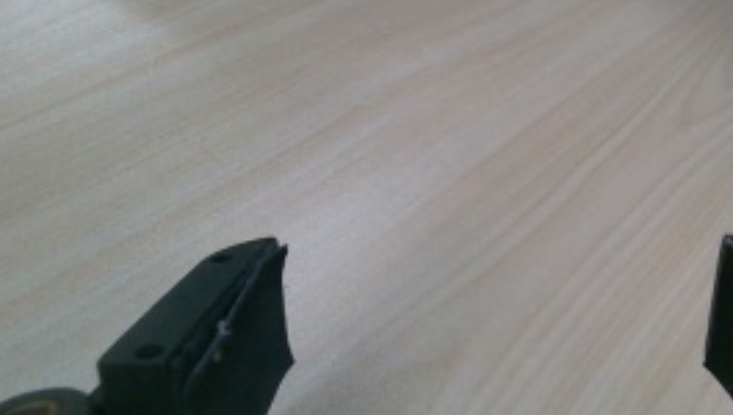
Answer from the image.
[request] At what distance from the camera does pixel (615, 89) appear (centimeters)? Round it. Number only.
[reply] 22
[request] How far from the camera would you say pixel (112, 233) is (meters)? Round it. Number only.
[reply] 0.16
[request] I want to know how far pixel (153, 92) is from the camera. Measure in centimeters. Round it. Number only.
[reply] 18
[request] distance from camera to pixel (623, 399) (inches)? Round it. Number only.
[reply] 6
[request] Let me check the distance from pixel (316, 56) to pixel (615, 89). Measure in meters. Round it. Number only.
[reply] 0.11
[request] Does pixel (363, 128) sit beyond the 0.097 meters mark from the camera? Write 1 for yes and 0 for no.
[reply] 1
